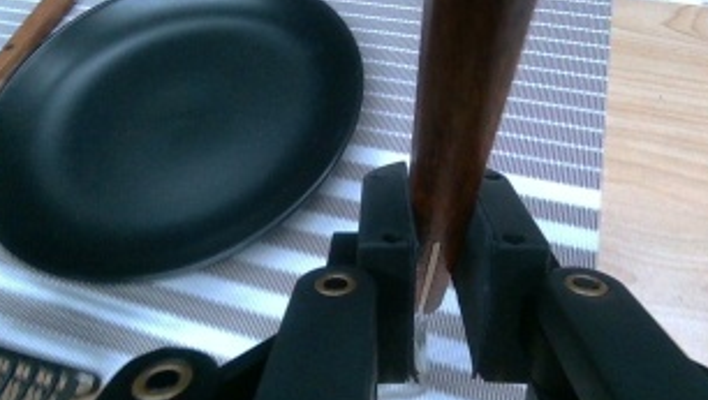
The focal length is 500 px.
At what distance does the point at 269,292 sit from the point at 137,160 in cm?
11.0

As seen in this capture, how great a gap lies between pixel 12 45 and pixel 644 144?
400mm

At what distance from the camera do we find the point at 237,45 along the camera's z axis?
1.029 feet

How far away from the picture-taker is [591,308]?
0.209ft

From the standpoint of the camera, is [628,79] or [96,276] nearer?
[96,276]

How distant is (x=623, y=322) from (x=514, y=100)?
9.18 inches

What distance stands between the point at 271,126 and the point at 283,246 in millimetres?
70

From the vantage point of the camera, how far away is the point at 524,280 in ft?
0.245

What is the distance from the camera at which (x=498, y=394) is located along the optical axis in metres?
0.206

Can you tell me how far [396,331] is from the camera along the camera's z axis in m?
0.080

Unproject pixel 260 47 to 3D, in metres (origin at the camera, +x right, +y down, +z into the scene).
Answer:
(-0.057, -0.094, 0.310)

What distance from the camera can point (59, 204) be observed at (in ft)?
0.885

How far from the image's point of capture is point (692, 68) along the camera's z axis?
268 mm

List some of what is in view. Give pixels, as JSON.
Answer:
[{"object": "wooden-handled fork", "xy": [470, 70]}, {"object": "striped mat", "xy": [537, 35]}]

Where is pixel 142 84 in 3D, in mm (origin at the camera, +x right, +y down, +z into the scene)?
(-128, -71, 310)

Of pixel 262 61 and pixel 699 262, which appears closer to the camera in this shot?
pixel 699 262

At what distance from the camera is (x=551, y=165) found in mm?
252

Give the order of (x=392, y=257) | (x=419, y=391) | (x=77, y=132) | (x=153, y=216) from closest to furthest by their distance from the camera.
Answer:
1. (x=392, y=257)
2. (x=419, y=391)
3. (x=153, y=216)
4. (x=77, y=132)
